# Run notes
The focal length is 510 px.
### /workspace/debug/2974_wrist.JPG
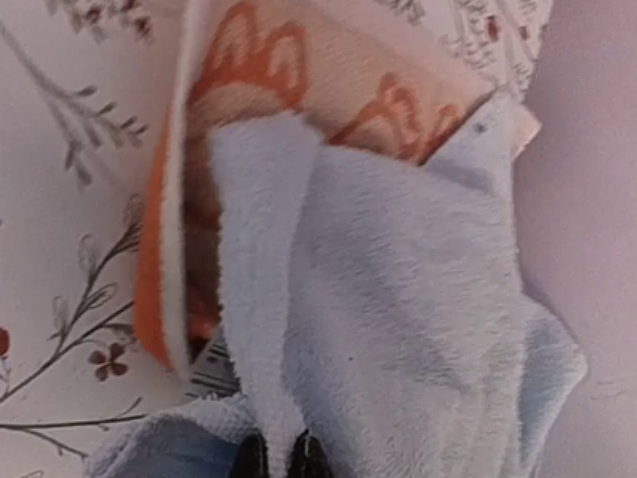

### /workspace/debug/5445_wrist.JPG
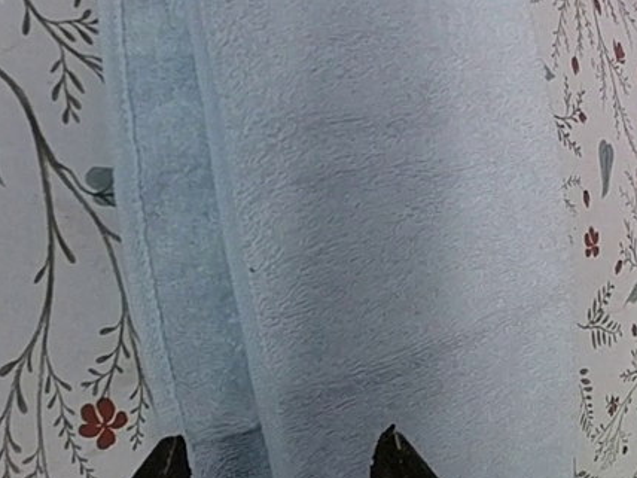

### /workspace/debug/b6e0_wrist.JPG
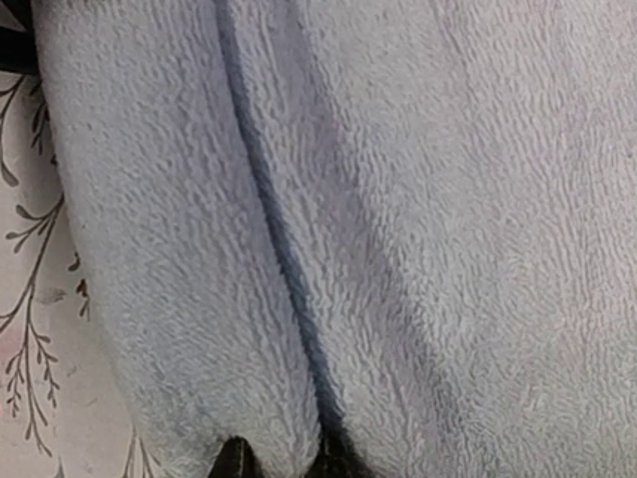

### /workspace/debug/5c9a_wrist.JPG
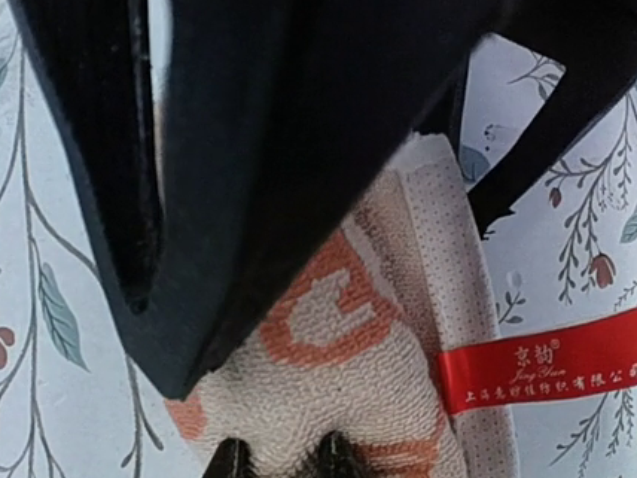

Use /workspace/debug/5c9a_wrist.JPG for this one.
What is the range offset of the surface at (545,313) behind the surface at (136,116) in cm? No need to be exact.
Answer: 8 cm.
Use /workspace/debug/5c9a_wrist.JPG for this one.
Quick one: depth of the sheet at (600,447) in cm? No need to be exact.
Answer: 14 cm.
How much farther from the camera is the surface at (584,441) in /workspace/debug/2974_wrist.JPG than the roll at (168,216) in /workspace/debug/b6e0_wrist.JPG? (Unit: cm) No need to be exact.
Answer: 13 cm.
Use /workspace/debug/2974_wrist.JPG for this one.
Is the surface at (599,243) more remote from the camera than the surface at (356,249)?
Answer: Yep.
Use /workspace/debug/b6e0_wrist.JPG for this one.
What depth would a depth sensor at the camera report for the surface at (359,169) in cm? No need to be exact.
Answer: 10 cm.
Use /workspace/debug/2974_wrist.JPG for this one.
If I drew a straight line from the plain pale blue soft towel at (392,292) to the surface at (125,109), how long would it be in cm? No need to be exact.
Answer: 9 cm.
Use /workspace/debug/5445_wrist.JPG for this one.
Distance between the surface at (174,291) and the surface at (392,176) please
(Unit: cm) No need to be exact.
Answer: 8 cm.
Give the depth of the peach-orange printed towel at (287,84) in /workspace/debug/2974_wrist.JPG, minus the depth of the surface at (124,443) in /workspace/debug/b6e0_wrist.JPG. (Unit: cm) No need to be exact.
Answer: 3 cm.
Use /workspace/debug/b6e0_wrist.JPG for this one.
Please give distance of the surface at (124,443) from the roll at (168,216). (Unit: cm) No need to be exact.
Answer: 7 cm.
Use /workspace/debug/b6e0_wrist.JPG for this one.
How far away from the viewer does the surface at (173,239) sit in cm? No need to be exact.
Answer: 9 cm.
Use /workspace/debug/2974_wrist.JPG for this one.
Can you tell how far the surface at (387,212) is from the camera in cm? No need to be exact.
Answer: 15 cm.
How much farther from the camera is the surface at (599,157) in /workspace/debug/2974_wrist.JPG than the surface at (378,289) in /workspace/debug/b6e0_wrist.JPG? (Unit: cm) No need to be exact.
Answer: 18 cm.
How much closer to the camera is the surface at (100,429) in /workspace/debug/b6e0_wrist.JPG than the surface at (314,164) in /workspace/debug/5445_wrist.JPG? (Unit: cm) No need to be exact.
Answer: 4 cm.
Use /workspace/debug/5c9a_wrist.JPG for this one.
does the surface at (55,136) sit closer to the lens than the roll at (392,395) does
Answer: Nope.
